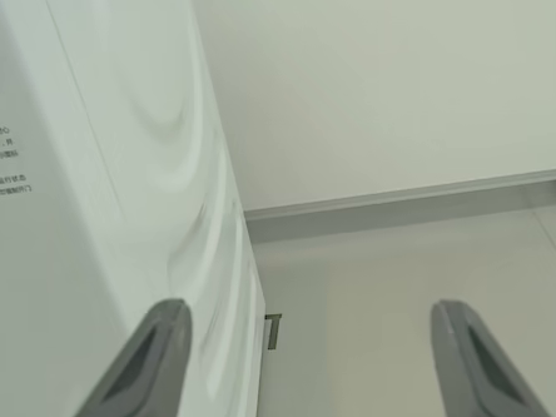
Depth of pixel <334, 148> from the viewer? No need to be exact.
107 cm or so.

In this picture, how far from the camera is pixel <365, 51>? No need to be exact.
101 cm, roughly.

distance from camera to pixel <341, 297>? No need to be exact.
Roughly 104 cm from the viewpoint.

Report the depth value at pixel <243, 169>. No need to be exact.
Maybe 108 cm.

